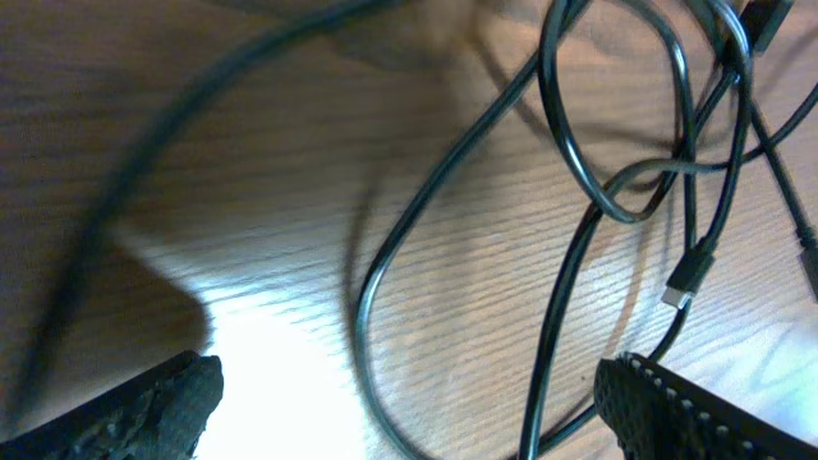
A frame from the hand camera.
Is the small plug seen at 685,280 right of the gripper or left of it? Right.
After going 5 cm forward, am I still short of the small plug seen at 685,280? Yes.
